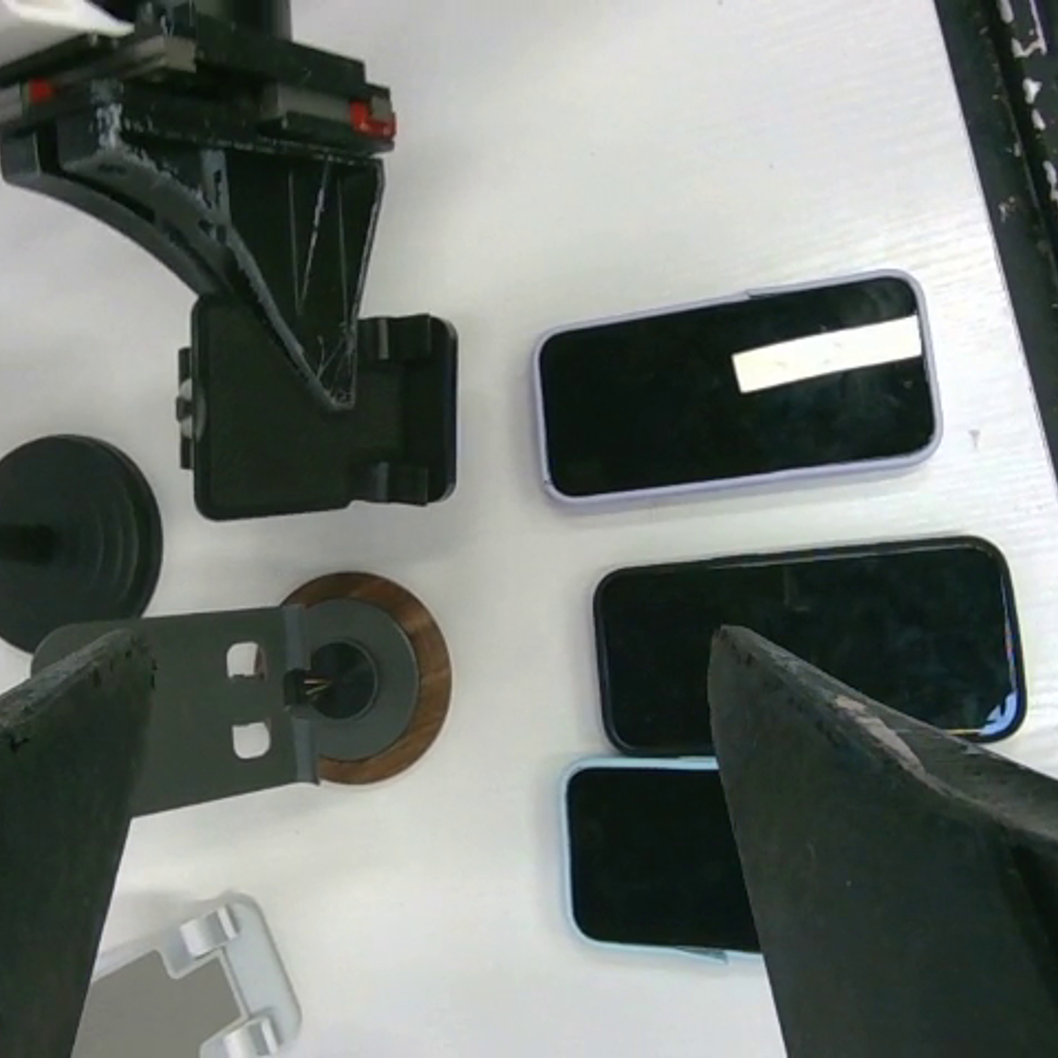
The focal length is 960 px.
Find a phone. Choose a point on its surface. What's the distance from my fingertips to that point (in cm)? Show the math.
Where the fingertips would meet: pixel (427, 651), depth ≈ 14.9 cm
Phone: pixel (889, 611), depth ≈ 35.1 cm
Forward = object depth - fingertip depth = 35.1 - 14.9 = 20.2 cm
Right of the fingertips ≈ 16.8 cm
Down from the fingertips ≈ 1.1 cm
Distance = √(forward² + right² + down²) = √(20.2² + 16.8² + 1.1²) = 26.3 cm
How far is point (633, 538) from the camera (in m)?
0.392
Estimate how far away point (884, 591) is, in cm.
35.1
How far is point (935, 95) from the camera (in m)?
0.364
